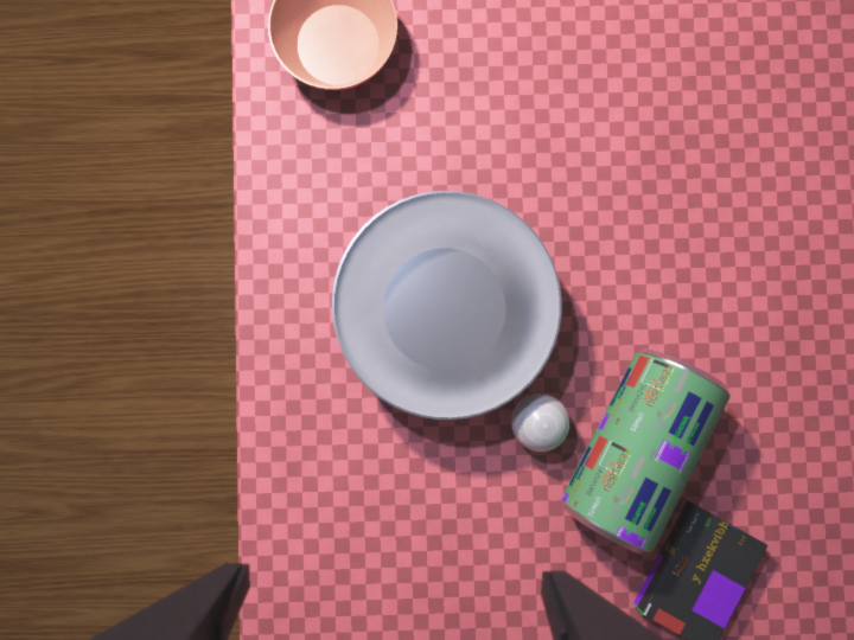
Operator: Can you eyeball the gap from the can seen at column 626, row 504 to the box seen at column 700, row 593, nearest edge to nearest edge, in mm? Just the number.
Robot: 25
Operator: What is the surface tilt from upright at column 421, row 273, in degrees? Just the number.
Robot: 90
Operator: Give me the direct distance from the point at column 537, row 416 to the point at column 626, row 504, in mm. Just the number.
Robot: 77
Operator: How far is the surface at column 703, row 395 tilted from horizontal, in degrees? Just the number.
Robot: 12
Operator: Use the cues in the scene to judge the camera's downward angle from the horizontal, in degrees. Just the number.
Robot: 87
